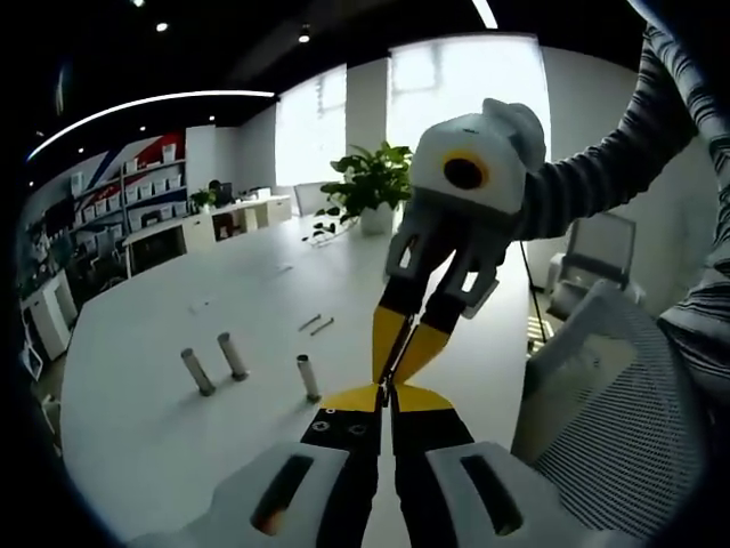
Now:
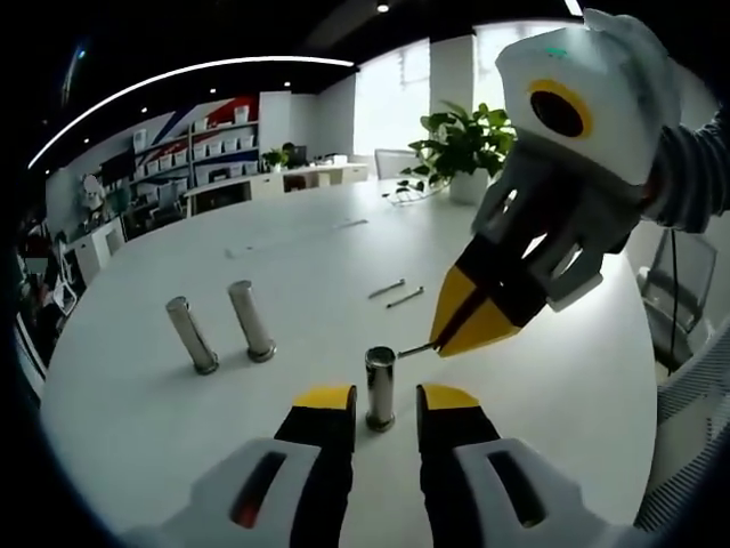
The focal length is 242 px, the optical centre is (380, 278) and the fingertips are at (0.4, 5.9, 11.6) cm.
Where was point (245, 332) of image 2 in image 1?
[230, 363]
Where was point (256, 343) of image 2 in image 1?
[237, 368]
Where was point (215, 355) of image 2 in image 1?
[211, 382]
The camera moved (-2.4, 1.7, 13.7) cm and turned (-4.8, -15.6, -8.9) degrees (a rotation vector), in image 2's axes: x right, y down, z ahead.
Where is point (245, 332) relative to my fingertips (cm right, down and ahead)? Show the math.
Same point in image 1: (230, 363)
Lens distortion: too large to triangulate
Depth by eye ≈ 16.2 cm
Right of the camera ≈ -10.3 cm
Down from the camera ≈ 4.1 cm
From the fingertips = (right, down, depth) - fingertips = (-10.3, 4.1, 16.2) - (0.4, 5.9, 11.6) = (-10.7, -1.8, 4.6) cm
Is that point where the fingertips would close? no
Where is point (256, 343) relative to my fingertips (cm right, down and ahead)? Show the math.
Same point in image 1: (237, 368)
Lens distortion: too large to triangulate
Depth by eye ≈ 16.7 cm
Right of the camera ≈ -9.7 cm
Down from the camera ≈ 5.0 cm
From the fingertips = (right, down, depth) - fingertips = (-9.7, 5.0, 16.7) - (0.4, 5.9, 11.6) = (-10.1, -0.9, 5.1) cm
Is that point where the fingertips would close? no
